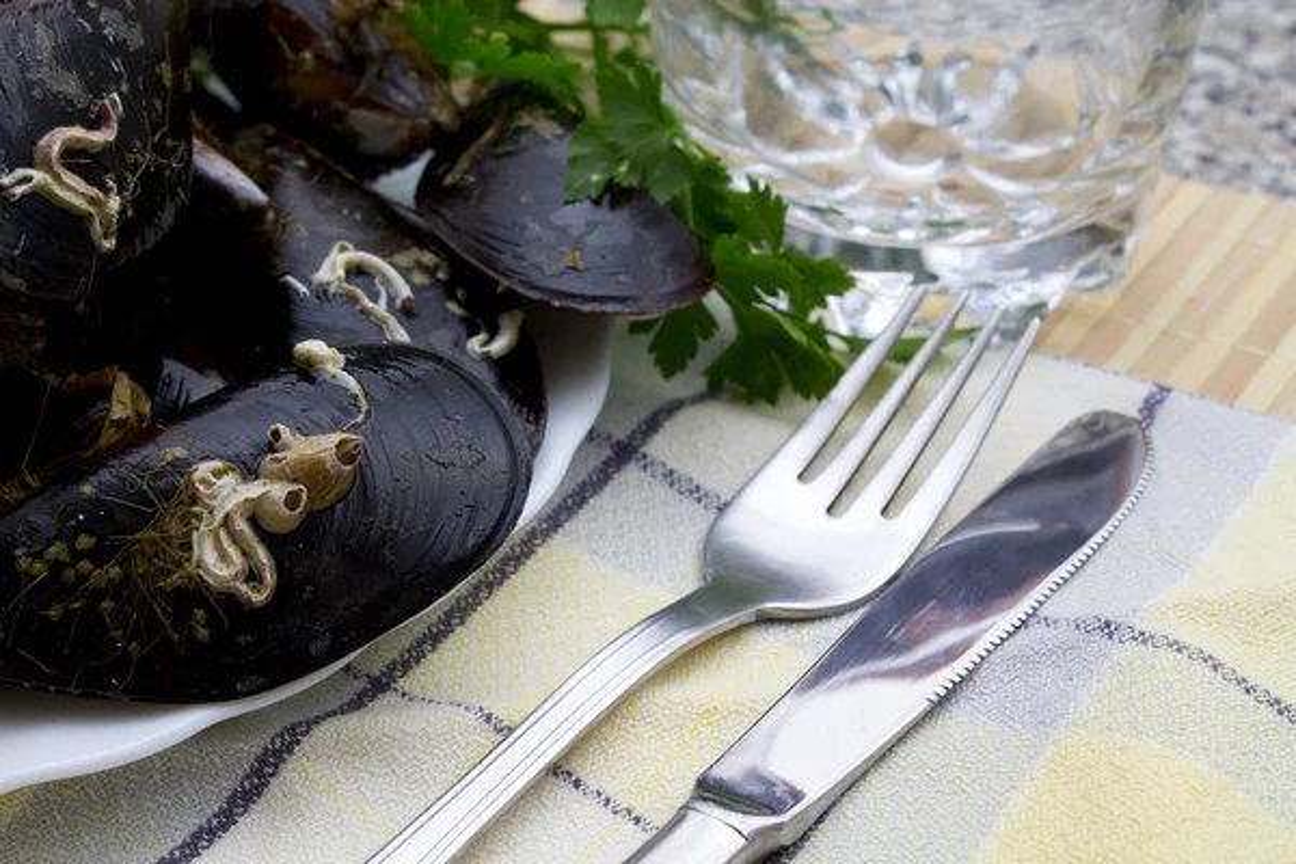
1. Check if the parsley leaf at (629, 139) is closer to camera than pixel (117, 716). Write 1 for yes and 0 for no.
0
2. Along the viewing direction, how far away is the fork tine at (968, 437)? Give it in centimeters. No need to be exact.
Roughly 39 cm.
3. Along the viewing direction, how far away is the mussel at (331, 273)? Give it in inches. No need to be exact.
15 in, roughly.
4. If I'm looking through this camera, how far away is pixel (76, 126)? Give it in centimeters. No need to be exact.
It's roughly 34 cm from the lens.
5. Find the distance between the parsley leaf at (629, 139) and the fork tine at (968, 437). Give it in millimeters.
Roughly 74 mm.
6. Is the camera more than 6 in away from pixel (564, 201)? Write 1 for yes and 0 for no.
1
